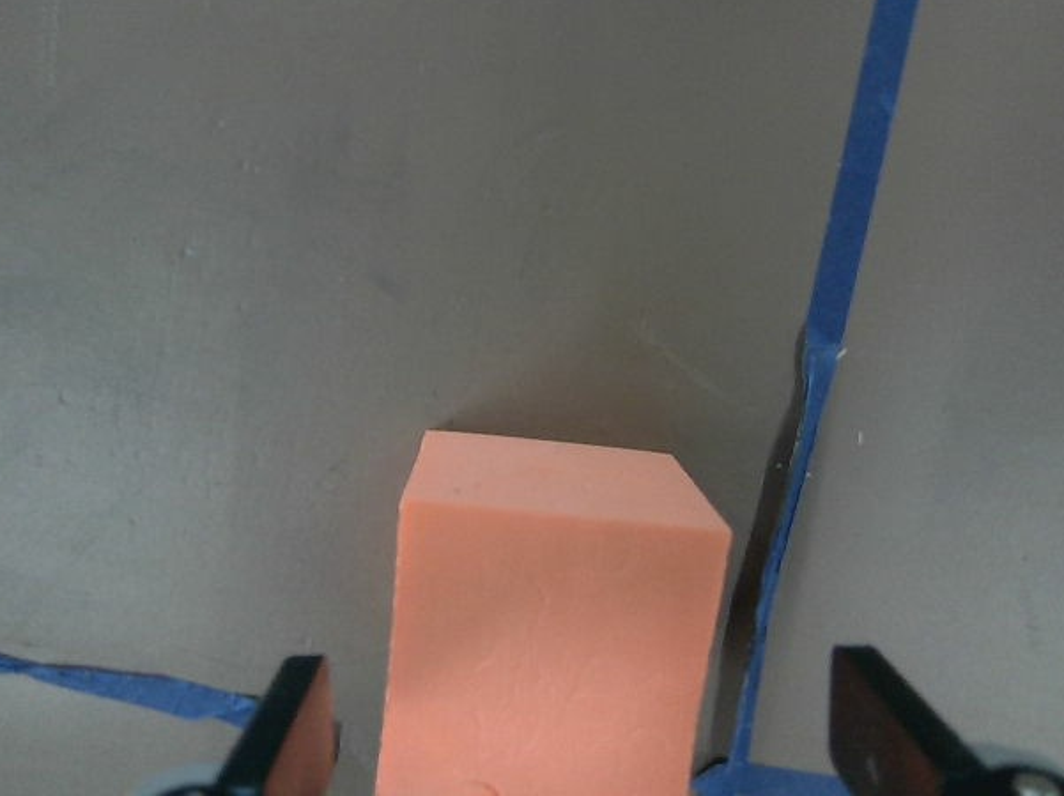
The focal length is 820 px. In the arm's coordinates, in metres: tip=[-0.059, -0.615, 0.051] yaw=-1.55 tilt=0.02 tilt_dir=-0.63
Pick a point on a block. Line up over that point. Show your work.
Block: at (555, 639)
Where the gripper would land: (574, 670)
Offset right in the image ≈ -0.004 m
Offset up in the image ≈ 0.011 m
Image right, in the arm's axes = (cos(yaw), sin(yaw)) = (cos(-1.55), sin(-1.55)) = (0.021, -1.000)
Image up, in the arm's axes = (-sin(yaw), cos(yaw)) = (1.000, 0.021)
Move = offset right · image right + offset up · image up = -0.004 · (0.021, -1.000) + 0.011 · (1.000, 0.021) = (0.011, 0.004) m
Target = tip + move = (-0.059, -0.615) + (0.011, 0.004) = (-0.048, -0.611) m
Length of the move = √(0.011² + 0.004²) = 0.012 m
Lined up before moving (within 0.02 m)? 0.012 < 0.02, so yes
